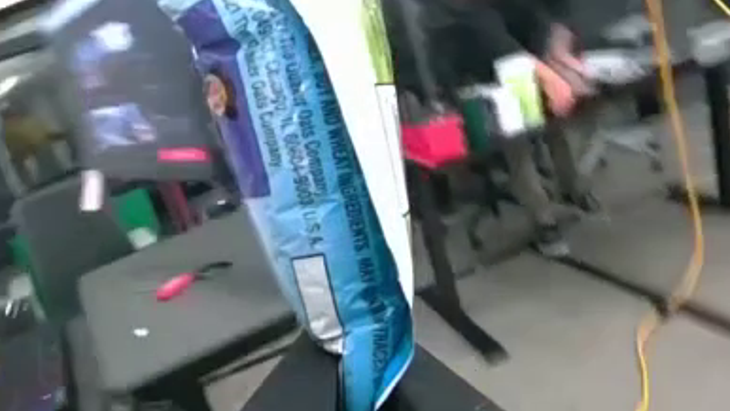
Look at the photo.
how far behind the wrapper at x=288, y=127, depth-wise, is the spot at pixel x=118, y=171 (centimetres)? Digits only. 95.0
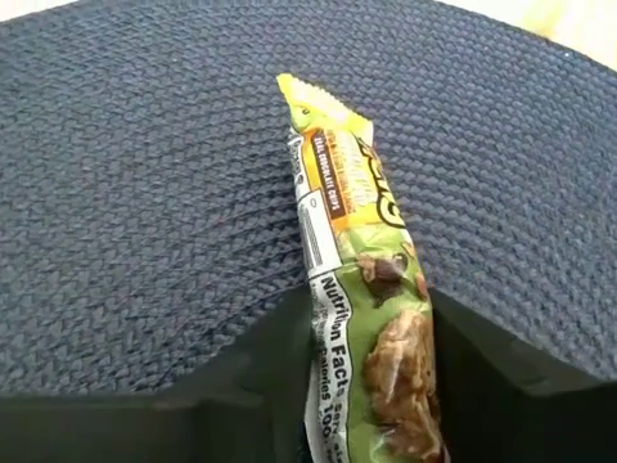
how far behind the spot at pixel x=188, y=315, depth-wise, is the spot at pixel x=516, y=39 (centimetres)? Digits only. 6.5
